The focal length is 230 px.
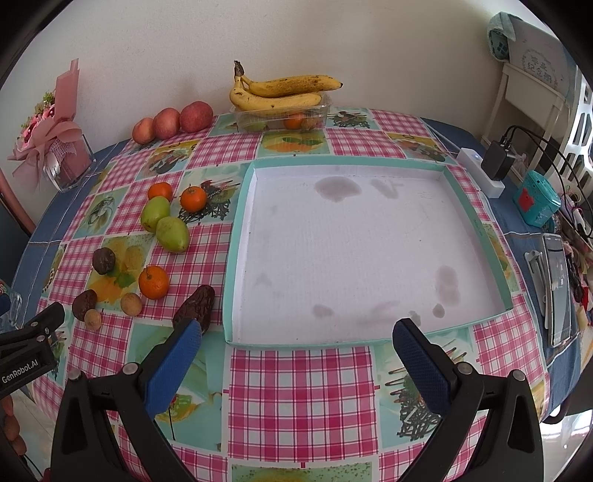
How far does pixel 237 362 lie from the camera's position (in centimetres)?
18.0

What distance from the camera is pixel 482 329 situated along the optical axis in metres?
0.176

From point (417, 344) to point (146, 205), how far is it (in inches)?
12.37

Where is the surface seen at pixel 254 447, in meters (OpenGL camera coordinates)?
(-0.033, -0.157, -0.135)

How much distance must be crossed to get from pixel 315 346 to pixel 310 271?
0.075 m

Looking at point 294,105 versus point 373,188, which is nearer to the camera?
point 373,188

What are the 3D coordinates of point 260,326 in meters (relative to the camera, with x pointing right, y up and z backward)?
(-0.032, -0.065, -0.196)

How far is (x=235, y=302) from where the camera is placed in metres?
0.205

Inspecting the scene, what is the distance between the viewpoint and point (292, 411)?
6.04 inches

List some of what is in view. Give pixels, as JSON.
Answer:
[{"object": "phone", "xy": [558, 289]}, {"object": "teal box", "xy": [536, 198]}]

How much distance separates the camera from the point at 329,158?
28.3cm

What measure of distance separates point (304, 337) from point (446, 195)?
0.936ft

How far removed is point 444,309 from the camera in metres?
0.192

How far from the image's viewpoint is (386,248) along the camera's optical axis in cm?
23.4

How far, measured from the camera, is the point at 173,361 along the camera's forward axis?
0.073m

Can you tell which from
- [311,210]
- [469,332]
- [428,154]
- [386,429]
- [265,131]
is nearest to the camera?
[386,429]

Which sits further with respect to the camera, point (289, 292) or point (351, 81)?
point (351, 81)

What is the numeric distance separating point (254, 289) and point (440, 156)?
0.395 meters
